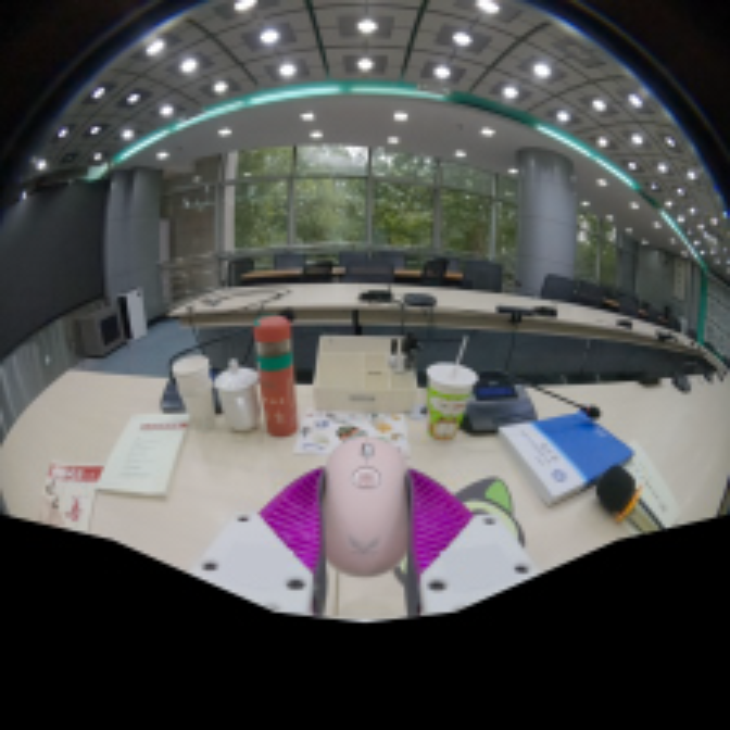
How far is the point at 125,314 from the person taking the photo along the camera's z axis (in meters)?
2.995

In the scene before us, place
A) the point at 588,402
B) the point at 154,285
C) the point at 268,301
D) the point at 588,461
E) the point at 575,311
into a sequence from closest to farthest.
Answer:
the point at 588,461
the point at 588,402
the point at 268,301
the point at 575,311
the point at 154,285

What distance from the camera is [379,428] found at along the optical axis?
1.828 ft

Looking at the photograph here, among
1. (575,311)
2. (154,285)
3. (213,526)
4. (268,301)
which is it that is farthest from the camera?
(154,285)

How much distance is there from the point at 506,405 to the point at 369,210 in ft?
16.555

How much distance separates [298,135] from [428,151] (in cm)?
225.4

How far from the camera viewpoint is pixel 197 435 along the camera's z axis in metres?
0.498

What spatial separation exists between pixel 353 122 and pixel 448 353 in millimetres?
3582

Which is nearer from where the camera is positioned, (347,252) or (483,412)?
(483,412)

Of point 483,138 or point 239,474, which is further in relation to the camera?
point 483,138

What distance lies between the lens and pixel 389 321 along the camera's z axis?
1.651 m

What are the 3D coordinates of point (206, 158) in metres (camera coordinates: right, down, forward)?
(-2.941, -3.820, 3.546)

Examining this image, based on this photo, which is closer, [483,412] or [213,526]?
[213,526]

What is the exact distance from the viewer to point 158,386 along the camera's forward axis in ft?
2.177

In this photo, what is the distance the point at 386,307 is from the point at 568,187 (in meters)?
3.778

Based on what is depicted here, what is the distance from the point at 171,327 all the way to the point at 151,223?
214.0 cm

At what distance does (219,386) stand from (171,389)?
248 mm

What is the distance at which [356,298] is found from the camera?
1804 millimetres

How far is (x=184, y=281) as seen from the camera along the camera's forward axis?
4.570 metres

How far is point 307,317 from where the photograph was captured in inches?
64.87

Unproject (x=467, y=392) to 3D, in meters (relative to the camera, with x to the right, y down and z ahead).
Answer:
(0.176, 0.050, 0.470)

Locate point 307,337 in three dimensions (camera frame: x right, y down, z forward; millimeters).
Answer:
(-432, -201, 2115)

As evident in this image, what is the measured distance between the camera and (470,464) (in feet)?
1.510
